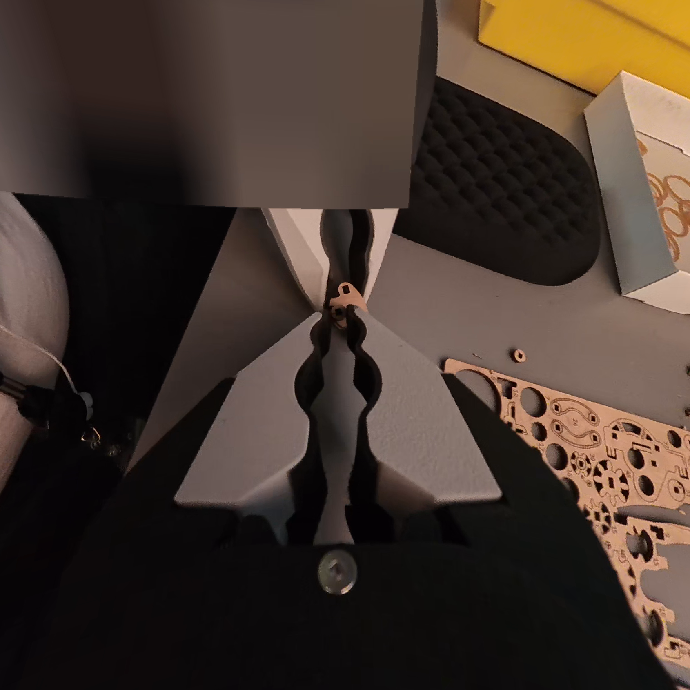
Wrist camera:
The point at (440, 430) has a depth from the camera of 7.9 centimetres.
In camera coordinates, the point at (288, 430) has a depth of 7.9 centimetres.
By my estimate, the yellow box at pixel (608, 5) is 24.3 centimetres from the camera.
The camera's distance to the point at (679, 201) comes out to 28.2 centimetres.
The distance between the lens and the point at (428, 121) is 20.5 centimetres.
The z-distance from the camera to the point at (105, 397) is 25.1 centimetres.
